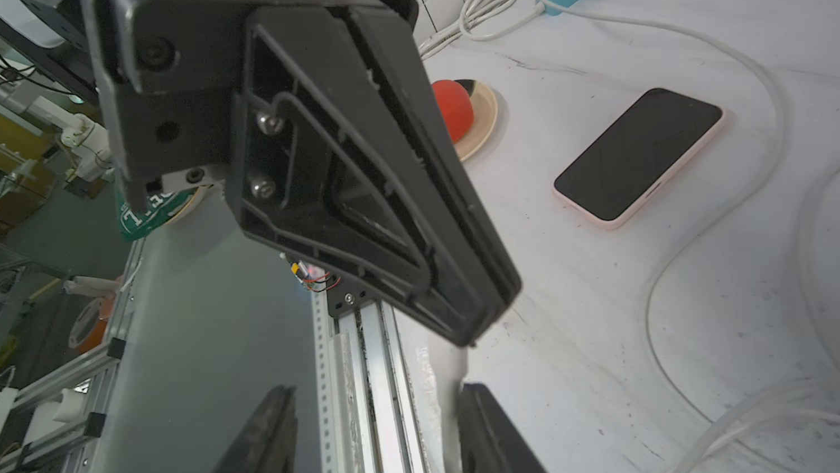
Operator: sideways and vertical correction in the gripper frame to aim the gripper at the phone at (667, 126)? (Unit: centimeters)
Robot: right: 28.4, then down: 2.7
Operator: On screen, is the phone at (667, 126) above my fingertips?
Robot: yes
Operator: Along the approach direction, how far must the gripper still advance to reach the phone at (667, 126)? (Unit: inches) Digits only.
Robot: 11.8
